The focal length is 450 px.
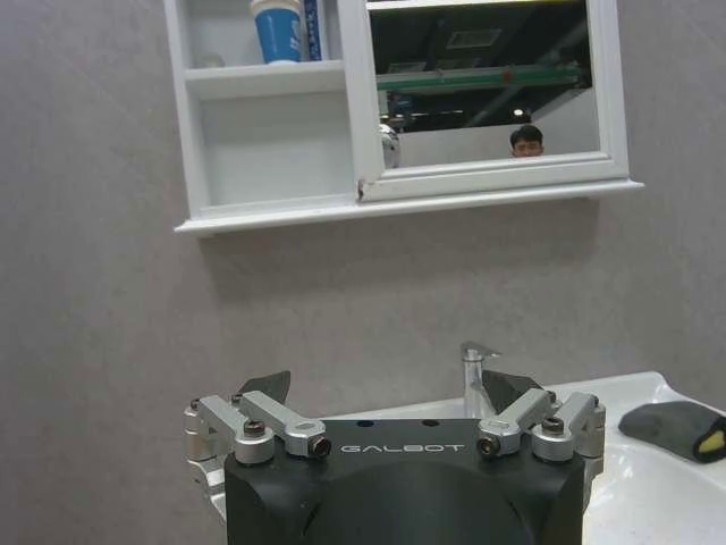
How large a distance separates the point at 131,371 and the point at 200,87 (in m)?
0.522

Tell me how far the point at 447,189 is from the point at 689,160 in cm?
55.9

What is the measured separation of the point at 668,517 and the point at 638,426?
0.494 ft

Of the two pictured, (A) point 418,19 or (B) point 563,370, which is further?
(B) point 563,370

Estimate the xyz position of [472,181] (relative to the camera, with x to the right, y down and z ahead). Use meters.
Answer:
(0.181, -0.163, 0.745)

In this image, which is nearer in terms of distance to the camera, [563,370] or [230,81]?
[230,81]

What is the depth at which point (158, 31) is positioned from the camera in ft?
2.612

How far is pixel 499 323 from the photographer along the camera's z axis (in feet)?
2.892

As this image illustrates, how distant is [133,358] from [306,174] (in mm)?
468

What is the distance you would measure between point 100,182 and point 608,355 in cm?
104.0

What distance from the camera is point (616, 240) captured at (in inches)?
35.33

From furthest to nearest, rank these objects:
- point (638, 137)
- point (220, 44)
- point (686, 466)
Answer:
point (638, 137)
point (220, 44)
point (686, 466)

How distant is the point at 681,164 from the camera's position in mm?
903

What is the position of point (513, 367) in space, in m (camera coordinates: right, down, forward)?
(0.299, 0.177, 0.890)

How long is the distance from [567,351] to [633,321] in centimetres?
15.4

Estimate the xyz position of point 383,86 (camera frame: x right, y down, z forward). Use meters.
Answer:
(0.033, -0.319, 0.739)

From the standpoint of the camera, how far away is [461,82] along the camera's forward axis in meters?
0.757

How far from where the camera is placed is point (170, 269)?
0.819 m

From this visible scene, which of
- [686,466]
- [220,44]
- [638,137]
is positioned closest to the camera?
[686,466]

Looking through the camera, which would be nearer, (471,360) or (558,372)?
(471,360)

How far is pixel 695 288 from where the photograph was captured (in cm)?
92.1

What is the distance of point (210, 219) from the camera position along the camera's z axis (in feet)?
2.369

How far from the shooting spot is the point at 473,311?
0.875m
